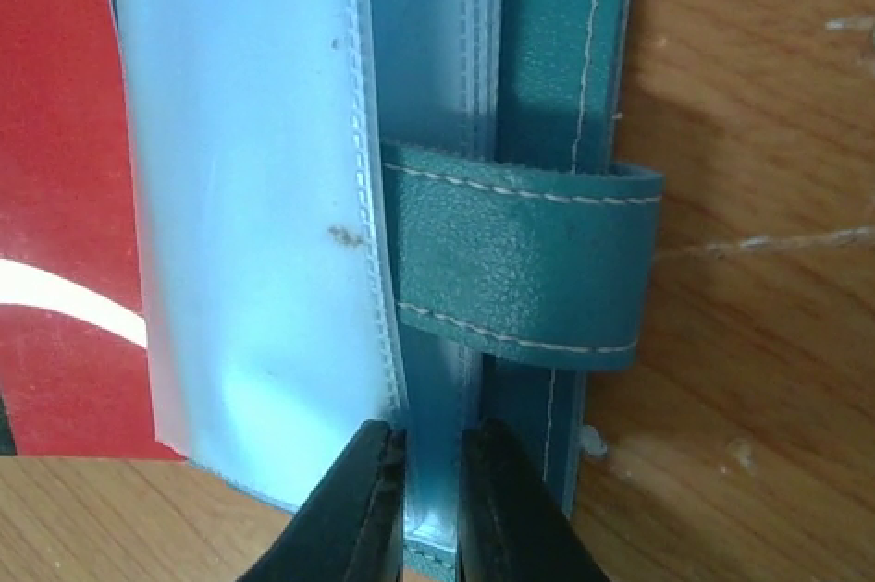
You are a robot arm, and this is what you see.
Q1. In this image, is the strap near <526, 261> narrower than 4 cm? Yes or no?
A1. Yes

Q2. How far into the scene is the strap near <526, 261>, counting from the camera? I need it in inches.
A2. Estimated at 3.0 in.

